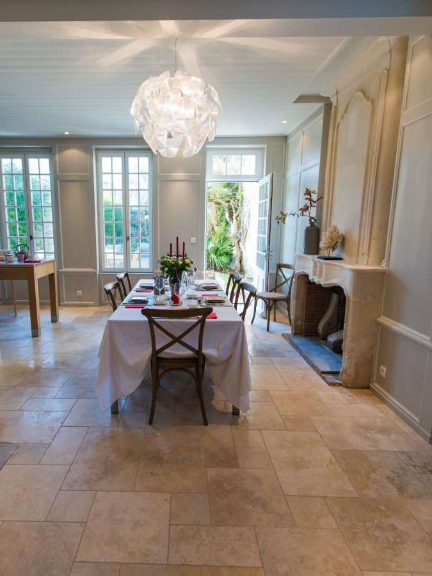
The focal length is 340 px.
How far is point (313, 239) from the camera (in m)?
4.109
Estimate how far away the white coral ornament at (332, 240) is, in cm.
368.6
